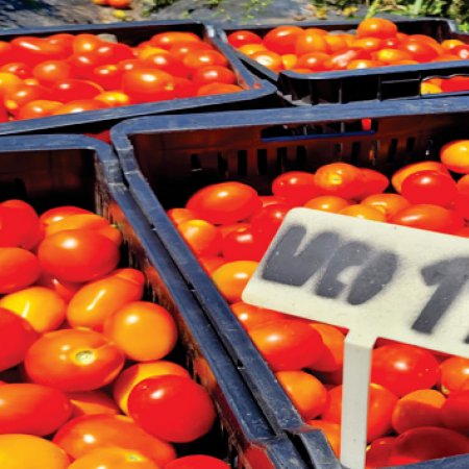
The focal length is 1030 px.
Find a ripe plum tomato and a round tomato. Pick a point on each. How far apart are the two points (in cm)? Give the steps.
Ripe plum tomato: at (110, 437), depth ≈ 63.3 cm
Round tomato: at (172, 408), depth ≈ 63.1 cm
Difference in the image plane ≈ 4.2 cm
Depth difference = 63.3 − 63.1 = 0.2 cm
Total distance = √(difference in the image plane² + depth difference²) = √(4.2² + 0.2²) = 4.2 cm
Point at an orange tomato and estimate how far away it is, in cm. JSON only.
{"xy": [140, 376], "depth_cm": 69.6}
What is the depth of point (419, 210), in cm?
85.3
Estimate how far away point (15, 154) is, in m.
0.883
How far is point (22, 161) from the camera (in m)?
0.889
